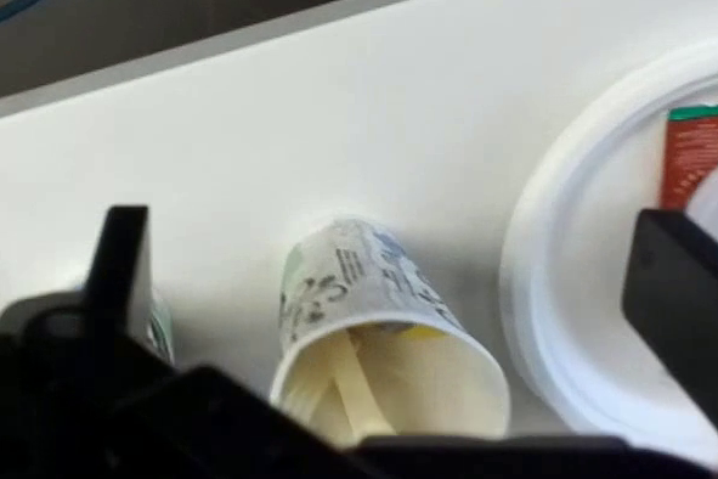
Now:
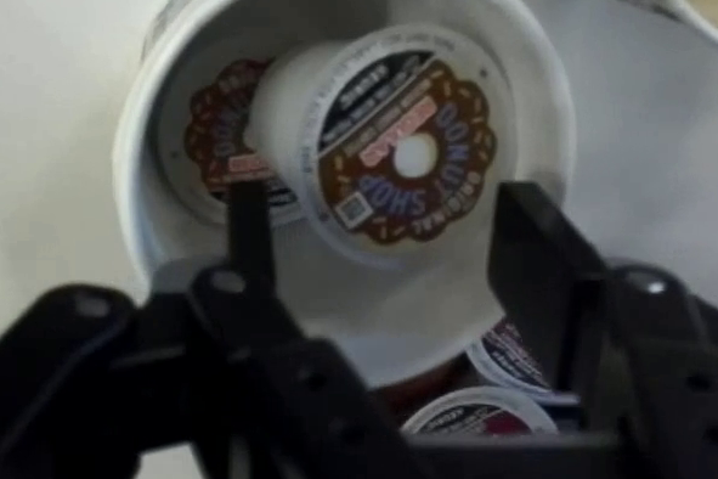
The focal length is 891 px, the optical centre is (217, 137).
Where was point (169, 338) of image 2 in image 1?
on the gripper
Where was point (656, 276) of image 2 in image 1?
on the gripper
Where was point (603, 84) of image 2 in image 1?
hidden
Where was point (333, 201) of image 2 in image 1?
out of view
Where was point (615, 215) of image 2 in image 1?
out of view
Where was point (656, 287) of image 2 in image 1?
on the gripper
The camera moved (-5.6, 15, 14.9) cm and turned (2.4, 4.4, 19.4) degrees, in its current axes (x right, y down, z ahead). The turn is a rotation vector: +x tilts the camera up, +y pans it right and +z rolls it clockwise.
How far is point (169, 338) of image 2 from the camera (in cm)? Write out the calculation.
Same point in image 1: it moves with the camera, so can't triangulate
Depth ≈ 12.1 cm
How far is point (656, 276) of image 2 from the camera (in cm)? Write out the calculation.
Same point in image 1: it moves with the camera, so can't triangulate
Depth ≈ 12.8 cm
